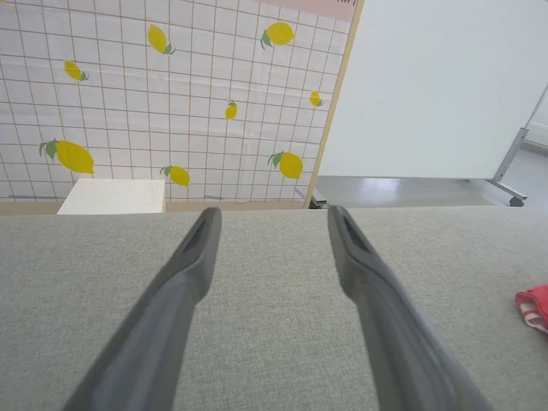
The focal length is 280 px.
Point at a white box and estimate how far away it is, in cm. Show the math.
Position in the image: (113, 197)
Opposite edges: (68, 196), (164, 196)
Apparent size = 164 - 68 = 96 px
Real size ~ 22.5 cm
Distance from the camera = focal length * real size / apparent size = 280 * 22.5 / 96 = 65.6 cm
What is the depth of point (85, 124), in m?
0.67
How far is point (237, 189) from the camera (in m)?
0.87
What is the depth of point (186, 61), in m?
0.65
